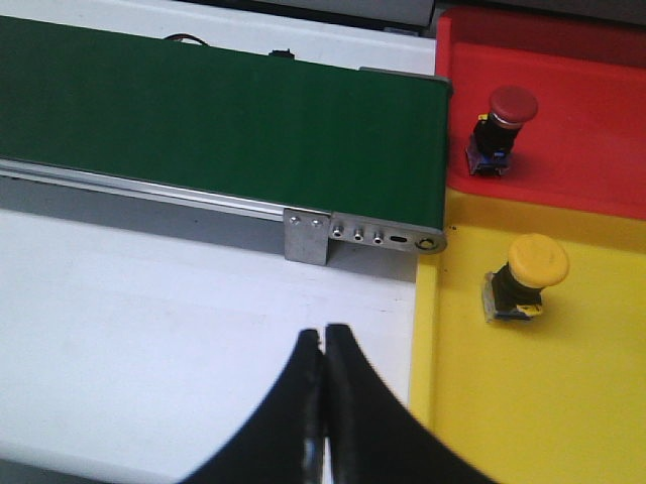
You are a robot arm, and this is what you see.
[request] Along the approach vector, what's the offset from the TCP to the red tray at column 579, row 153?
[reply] 14.5 inches
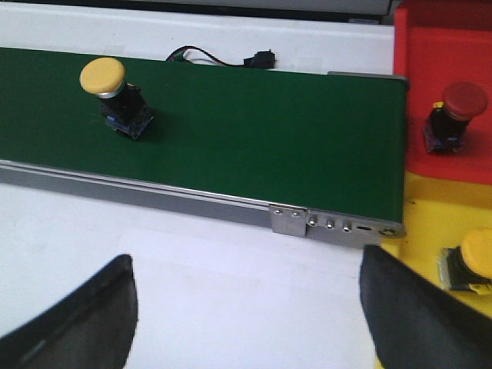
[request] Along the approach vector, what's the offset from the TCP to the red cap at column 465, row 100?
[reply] 9.7 inches
